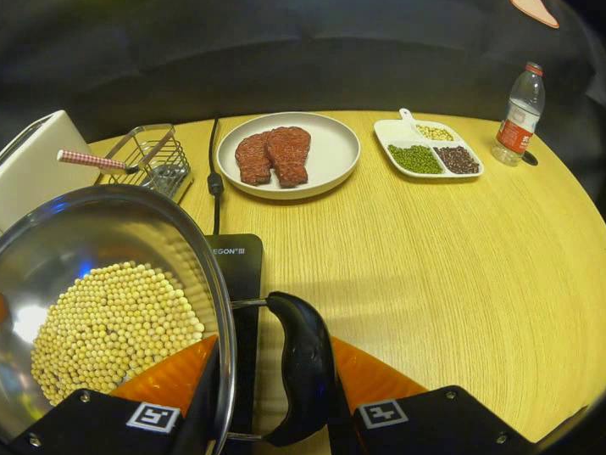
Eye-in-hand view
As for the spot at column 429, row 188 and the spot at column 291, row 322, the farther away is the spot at column 429, row 188.
The camera sees the spot at column 464, row 193 at a depth of 34.3 cm.
The distance from the camera to the spot at column 426, row 193 is 34.6 cm.
